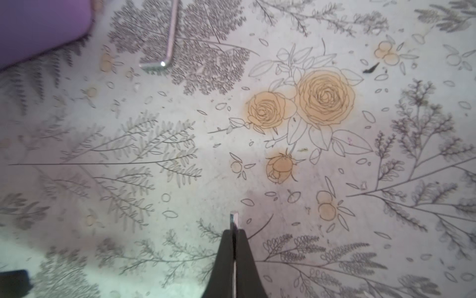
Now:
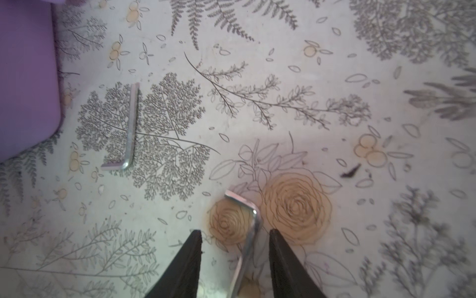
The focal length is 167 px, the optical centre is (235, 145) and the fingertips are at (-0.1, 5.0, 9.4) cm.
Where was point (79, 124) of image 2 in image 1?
[112, 28]
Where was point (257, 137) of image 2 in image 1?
[294, 42]
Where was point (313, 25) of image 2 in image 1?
out of view
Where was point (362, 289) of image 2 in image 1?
[376, 154]
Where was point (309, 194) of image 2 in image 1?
[336, 86]
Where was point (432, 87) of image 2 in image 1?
[435, 8]
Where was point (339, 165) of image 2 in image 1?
[362, 63]
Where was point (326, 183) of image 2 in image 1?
[351, 77]
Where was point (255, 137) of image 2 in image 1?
[292, 42]
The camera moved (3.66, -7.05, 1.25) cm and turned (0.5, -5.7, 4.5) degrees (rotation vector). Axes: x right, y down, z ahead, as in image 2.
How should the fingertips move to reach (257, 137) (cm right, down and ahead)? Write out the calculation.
Match in image 1: (294, 42)
Lens distortion: small
With the camera's turn undone = (294, 42) rotated by (-0.5, 5.7, -4.5) degrees = (304, 35)
Disparity in y = 35 - 137 = -102 px
Pixels from centre = 35 - 145 = -110 px
Depth = (focal length × move down - pixels from centre × move ahead) / disparity = (167 × (-7.05) - (-110) × 1.25) / (-102) = (-1177.35 - (-137.5)) / (-102) = -1039.85 / (-102) = 10.2 cm
Right of the camera = (x - centre x) × depth / focal length = (257 - 235) × 10.2 / 167 = 1.3 cm
Down from the camera = (y - centre y) × depth / focal length = (137 - 145) × 10.2 / 167 = -0.5 cm
Offset = (right, down, depth) - fingertips = (1.3, -0.5, 10.2) - (-0.1, 5.0, 9.4) = (1.4, -5.5, 0.8) cm
Between the fingers? no
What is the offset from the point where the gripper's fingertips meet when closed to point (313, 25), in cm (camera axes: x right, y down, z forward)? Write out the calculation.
Match in image 1: out of view, so can't triangulate
Depth ≈ 11.1 cm
Right of the camera ≈ 5.2 cm
Down from the camera ≈ -7.5 cm
Offset = (right, down, depth) - fingertips = (5.2, -7.5, 11.1) - (-0.1, 5.0, 9.4) = (5.3, -12.5, 1.7) cm
Between the fingers? no
